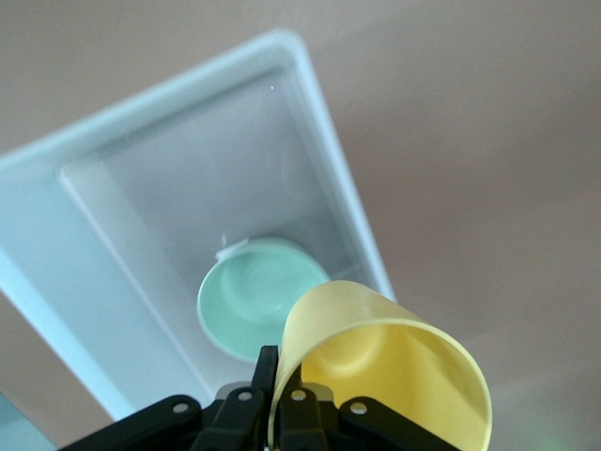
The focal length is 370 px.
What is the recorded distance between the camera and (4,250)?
0.26 metres

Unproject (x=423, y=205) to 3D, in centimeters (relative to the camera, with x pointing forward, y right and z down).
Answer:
(34.2, 11.3, -2.3)

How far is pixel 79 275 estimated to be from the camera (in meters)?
0.31

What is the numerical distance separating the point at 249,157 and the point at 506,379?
392 millimetres

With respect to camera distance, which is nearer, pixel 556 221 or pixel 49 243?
pixel 49 243

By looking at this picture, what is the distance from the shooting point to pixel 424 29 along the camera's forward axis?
0.29 m

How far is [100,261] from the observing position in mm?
335

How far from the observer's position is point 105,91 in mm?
293

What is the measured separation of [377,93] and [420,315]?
23.1 centimetres

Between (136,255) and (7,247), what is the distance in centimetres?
10.3

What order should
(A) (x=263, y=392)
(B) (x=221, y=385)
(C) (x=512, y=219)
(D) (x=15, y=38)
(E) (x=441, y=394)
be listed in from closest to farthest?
1. (A) (x=263, y=392)
2. (E) (x=441, y=394)
3. (D) (x=15, y=38)
4. (C) (x=512, y=219)
5. (B) (x=221, y=385)

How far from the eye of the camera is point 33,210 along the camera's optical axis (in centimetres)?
28.8

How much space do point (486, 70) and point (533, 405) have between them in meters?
0.40

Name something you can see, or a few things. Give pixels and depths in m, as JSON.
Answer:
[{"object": "cup", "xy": [384, 366], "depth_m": 0.197}, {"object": "bowl", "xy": [254, 297], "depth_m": 0.368}]

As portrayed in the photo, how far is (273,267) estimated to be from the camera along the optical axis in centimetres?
35.6

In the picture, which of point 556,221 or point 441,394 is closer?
point 441,394

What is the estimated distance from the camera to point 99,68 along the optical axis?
28.6 centimetres

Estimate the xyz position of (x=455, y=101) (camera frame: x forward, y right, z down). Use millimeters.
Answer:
(308, 130, -109)
